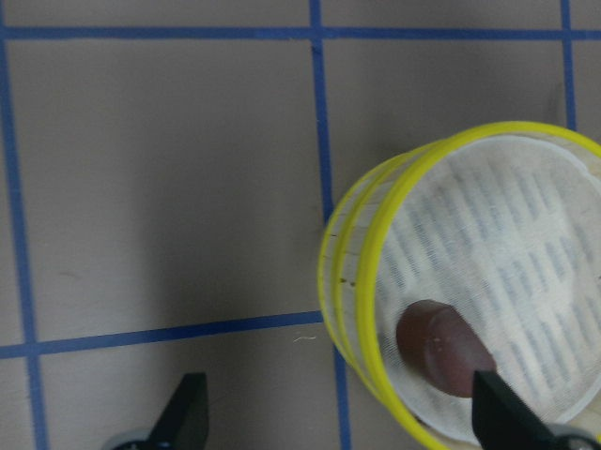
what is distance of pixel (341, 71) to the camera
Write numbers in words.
sixteen inches
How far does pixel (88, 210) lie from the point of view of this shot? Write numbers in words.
fourteen inches
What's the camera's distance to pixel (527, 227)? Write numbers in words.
fourteen inches
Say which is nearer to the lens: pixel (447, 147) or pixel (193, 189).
pixel (447, 147)
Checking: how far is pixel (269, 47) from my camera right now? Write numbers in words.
fifteen inches
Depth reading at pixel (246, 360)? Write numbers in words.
fifteen inches
